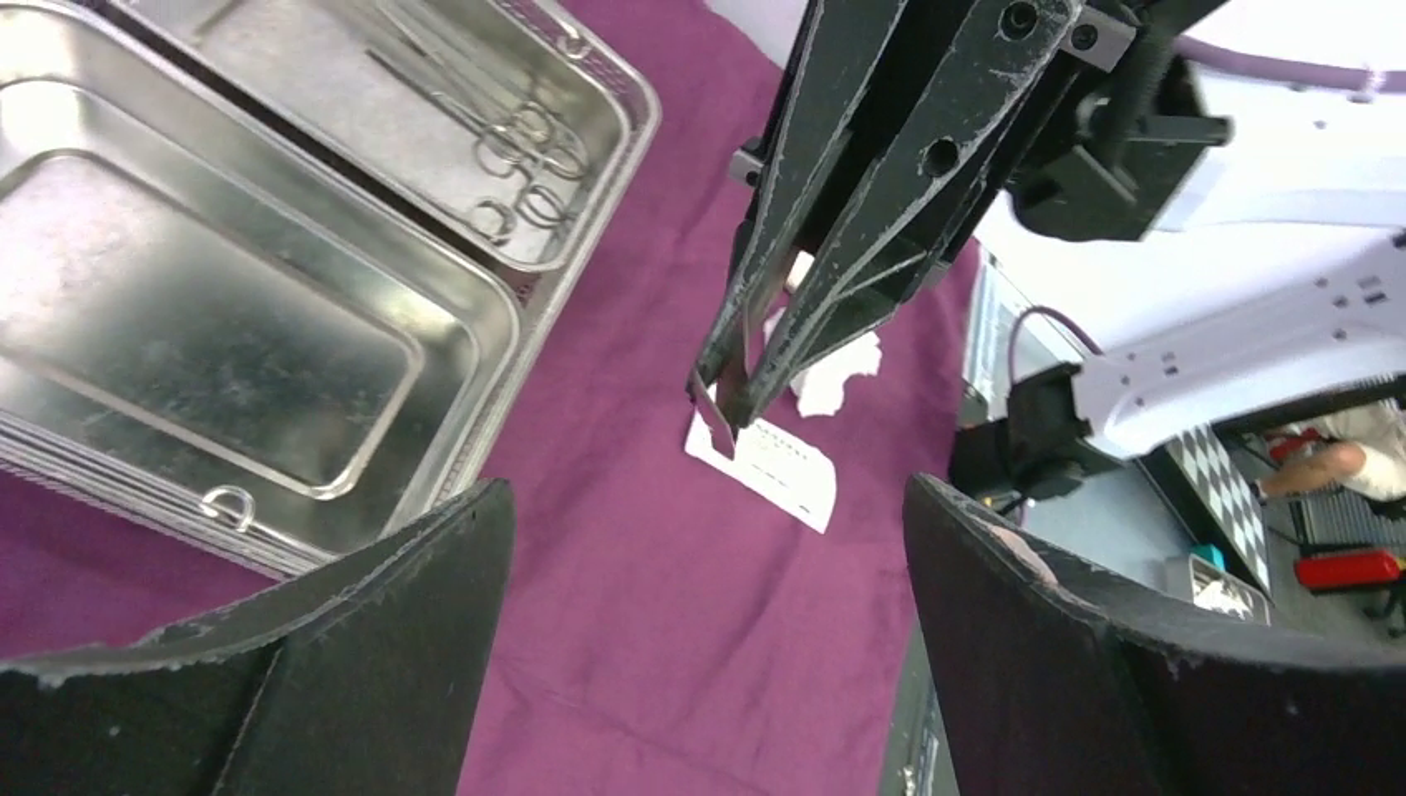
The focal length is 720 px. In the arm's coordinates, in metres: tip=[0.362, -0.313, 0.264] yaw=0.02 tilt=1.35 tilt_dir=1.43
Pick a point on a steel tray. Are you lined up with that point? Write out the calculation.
Steel tray: pixel (256, 340)
Going straight down, the gripper lands at: (419, 618)
Error right in the picture ≈ -0.093 m
Error up in the picture ≈ 0.117 m
Picture right, in the arm's axes = (cos(yaw), sin(yaw)) = (cos(0.02), sin(0.02)) = (1.000, 0.020)
Picture up, in the arm's axes = (-sin(yaw), cos(yaw)) = (-0.020, 1.000)
Move = error right · picture right + error up · picture up = -0.093 · (1.000, 0.020) + 0.117 · (-0.020, 1.000) = (-0.095, 0.115) m
New position = tip + move = (0.362, -0.313) + (-0.095, 0.115) = (0.267, -0.198) m
Length of the move = √((-0.095)² + 0.115²) = 0.149 m
Lined up (within 0.02 m)? 0.149 ≥ 0.02, so no
